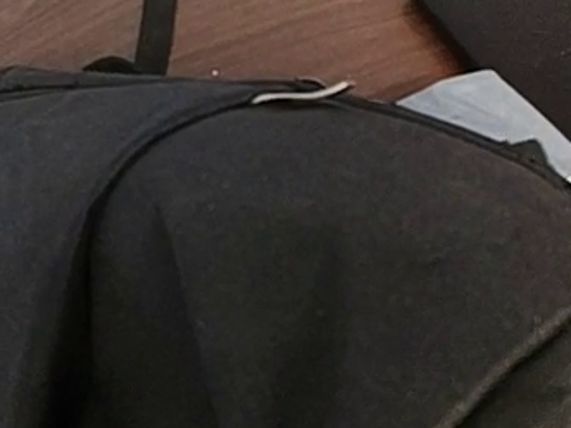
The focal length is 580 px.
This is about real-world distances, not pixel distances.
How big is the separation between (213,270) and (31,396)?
3.71 inches

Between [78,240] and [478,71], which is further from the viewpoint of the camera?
[478,71]

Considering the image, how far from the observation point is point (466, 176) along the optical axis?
154 millimetres

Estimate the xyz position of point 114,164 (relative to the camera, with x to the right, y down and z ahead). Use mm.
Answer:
(-63, -19, 210)

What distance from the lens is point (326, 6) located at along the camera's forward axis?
40.8 cm

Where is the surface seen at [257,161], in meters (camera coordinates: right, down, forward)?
(-0.008, -0.016, 0.174)

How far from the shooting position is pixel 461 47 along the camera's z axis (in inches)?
13.54

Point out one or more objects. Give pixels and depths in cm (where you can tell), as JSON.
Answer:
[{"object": "black bag", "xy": [214, 335]}, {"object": "grey pouch", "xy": [490, 111], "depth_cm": 29.2}]

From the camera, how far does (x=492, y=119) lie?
28.7 centimetres

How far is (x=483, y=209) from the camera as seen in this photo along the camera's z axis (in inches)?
5.65

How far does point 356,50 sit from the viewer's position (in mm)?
387

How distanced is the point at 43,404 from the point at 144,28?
32.0 centimetres

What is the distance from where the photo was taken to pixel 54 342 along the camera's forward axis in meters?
0.194

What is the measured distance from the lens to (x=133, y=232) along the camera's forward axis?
19.3 centimetres

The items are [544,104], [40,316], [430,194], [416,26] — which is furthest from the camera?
[416,26]

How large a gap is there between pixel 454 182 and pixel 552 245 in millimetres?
33

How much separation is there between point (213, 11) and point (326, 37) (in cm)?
9.4

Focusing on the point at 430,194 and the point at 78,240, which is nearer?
the point at 430,194
